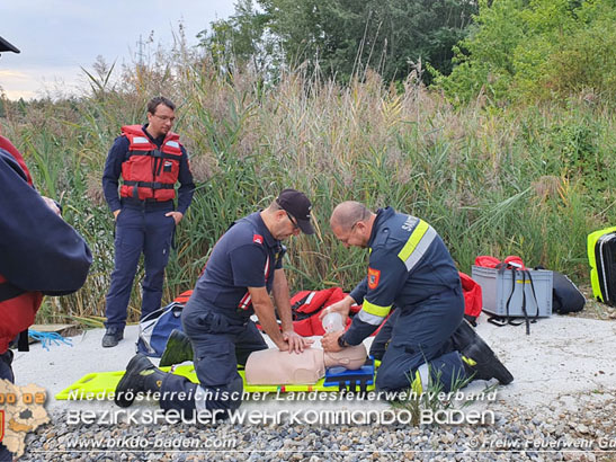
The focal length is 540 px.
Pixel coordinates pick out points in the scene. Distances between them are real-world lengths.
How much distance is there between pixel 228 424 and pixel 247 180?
102 inches

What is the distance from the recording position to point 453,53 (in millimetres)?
21387

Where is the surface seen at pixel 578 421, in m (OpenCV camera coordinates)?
(1.46, 1.03, 2.88)

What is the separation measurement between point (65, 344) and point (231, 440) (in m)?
2.18

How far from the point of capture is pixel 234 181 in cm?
497

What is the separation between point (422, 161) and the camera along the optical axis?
5.45 m

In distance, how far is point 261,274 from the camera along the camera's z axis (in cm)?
307

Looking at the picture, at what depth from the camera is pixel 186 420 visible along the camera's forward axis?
3046 millimetres

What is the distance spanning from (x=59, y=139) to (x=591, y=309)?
5349mm

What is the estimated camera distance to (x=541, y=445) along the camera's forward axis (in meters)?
2.65

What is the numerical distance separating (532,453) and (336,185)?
9.92ft

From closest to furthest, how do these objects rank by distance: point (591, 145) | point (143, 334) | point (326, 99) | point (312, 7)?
point (143, 334) → point (326, 99) → point (591, 145) → point (312, 7)

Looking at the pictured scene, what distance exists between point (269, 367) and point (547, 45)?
38.7 ft

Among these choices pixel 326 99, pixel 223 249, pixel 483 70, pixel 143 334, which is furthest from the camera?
pixel 483 70

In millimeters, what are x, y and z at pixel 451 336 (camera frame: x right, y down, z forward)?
(922, 678, 3458)

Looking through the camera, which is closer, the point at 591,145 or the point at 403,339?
the point at 403,339

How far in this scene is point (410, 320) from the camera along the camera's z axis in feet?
11.0

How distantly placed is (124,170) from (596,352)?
3.86 metres

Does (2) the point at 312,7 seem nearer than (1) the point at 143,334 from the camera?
No

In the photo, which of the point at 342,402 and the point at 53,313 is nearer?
the point at 342,402

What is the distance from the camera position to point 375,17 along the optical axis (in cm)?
2054

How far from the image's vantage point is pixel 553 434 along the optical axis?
275 cm

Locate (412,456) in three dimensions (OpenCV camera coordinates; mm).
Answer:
(501, 1080, 2571)
